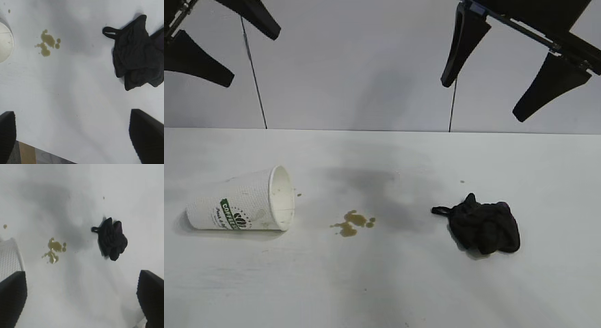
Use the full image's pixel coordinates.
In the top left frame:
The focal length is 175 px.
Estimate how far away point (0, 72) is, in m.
0.419
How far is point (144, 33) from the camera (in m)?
0.250
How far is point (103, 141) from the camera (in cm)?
34.6
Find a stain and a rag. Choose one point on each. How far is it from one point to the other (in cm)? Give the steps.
Stain: pixel (47, 42), depth ≈ 34.6 cm
Rag: pixel (141, 60), depth ≈ 24.3 cm
Gap across the image ≈ 15.1 cm
Depth gap = 34.6 − 24.3 = 10.3 cm
Straight-line distance = √(gap across the image² + depth gap²) = √(15.1² + 10.3²) = 18.3 cm
